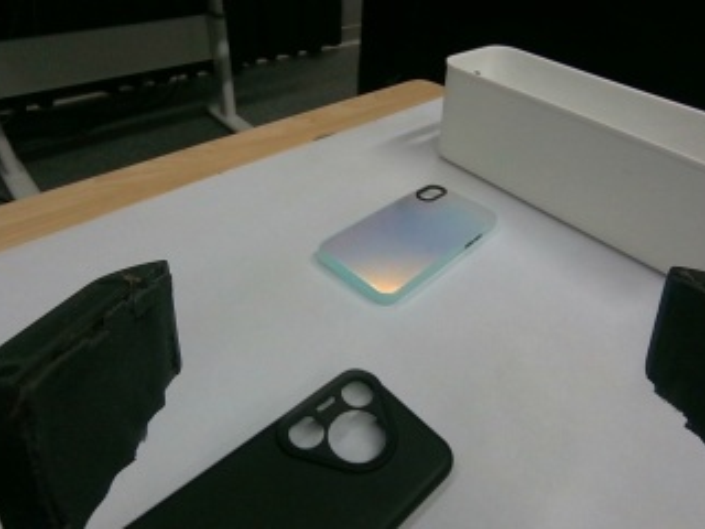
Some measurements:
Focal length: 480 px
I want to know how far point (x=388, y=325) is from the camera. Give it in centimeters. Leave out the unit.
31

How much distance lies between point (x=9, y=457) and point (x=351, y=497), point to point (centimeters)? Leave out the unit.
19

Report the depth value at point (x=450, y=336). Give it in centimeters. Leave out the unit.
30

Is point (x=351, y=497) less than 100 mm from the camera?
No

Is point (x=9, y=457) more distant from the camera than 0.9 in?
Yes

